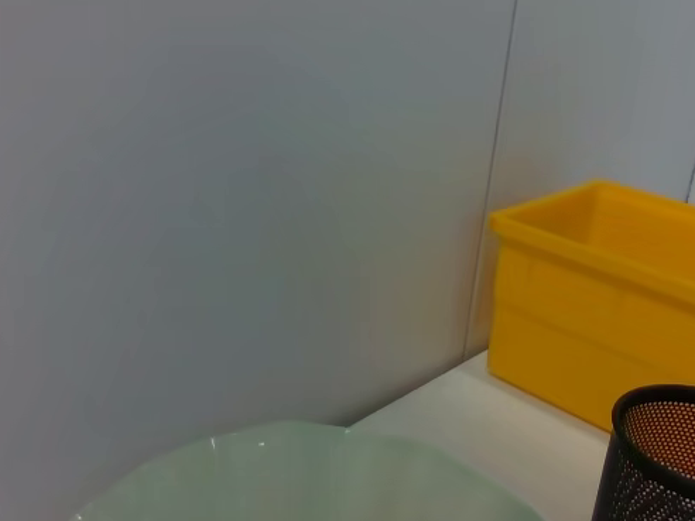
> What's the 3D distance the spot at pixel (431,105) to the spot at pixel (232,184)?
15.1 centimetres
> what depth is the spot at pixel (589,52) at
62.6 centimetres
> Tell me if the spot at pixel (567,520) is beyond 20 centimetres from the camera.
Yes
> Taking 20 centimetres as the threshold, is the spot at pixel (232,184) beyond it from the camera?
Yes
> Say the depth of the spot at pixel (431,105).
50.1 centimetres
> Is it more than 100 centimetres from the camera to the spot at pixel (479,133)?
No
